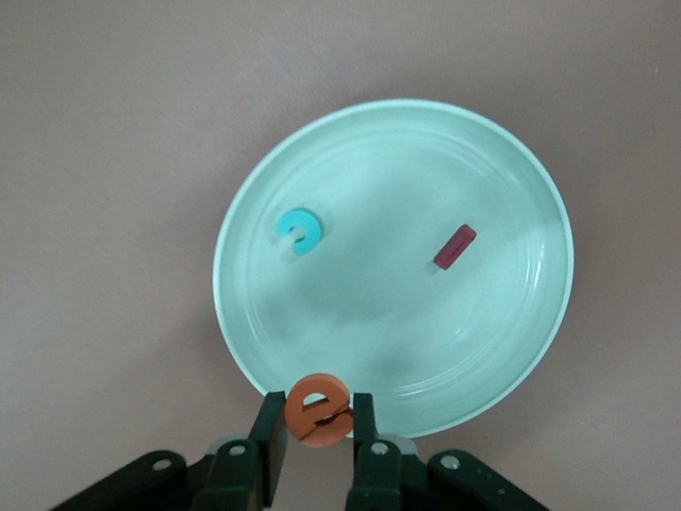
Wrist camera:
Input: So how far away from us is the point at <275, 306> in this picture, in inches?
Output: Depth: 9.4 in.
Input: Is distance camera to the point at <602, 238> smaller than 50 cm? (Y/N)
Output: Y.
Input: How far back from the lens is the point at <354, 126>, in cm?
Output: Around 20.4 cm.
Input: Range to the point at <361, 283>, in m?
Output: I'd say 0.241 m.
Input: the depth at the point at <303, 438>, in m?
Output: Around 0.145 m.
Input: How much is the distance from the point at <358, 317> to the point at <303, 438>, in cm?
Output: Best guess: 10.8 cm.
